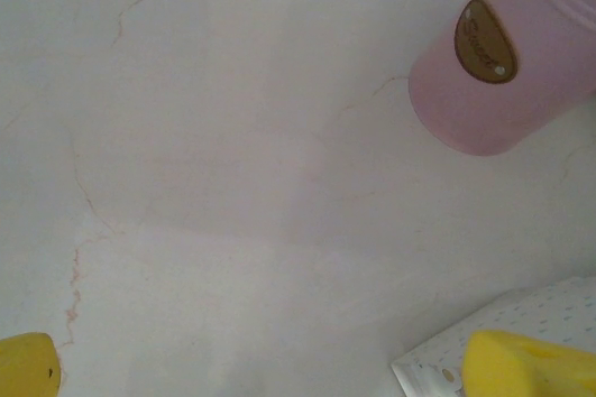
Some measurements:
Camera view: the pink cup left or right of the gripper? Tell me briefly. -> Easy: right.
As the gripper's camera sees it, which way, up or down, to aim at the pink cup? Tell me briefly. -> Up, in the camera frame.
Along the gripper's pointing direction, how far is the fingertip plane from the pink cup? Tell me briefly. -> Something like 7.5 inches.
